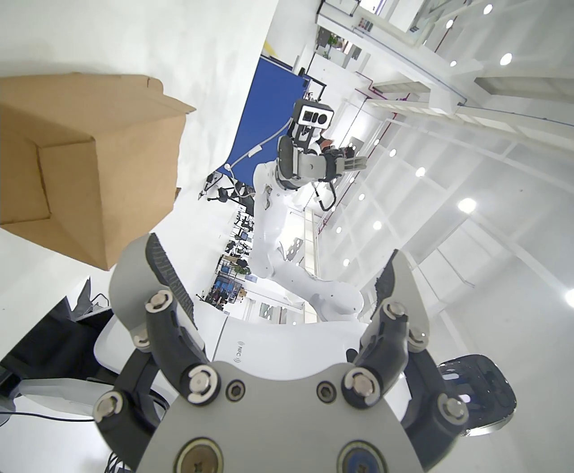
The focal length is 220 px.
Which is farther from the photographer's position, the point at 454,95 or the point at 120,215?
the point at 454,95

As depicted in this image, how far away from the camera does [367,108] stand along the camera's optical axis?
6.476 meters

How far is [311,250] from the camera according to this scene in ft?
25.612

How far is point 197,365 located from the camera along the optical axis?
2.68 inches

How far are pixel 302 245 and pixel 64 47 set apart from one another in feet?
25.584

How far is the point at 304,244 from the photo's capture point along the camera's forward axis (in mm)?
7826

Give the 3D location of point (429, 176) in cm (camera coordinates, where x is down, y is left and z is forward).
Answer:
(-164.5, -374.2, 521.9)

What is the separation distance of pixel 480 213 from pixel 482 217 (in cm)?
11.7

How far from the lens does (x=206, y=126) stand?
0.398 m

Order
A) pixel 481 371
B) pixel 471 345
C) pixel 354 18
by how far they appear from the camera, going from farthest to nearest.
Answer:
pixel 354 18 → pixel 471 345 → pixel 481 371

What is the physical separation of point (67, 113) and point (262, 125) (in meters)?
1.136

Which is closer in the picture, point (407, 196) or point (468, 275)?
point (468, 275)

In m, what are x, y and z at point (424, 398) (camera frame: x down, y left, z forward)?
(0.049, -0.045, 0.064)

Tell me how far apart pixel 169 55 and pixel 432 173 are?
651.6 centimetres

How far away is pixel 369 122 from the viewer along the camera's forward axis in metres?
6.703

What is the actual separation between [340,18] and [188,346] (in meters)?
6.973

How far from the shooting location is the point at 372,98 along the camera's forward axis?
638.2 centimetres

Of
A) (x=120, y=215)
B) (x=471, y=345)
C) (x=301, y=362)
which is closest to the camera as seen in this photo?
(x=120, y=215)

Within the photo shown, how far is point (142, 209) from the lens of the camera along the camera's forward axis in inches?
5.61

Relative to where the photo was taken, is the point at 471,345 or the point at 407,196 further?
the point at 407,196

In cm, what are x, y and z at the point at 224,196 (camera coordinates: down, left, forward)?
(-72.7, 87.7, 341.4)

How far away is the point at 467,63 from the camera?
417.4 cm

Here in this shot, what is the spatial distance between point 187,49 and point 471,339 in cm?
523.5
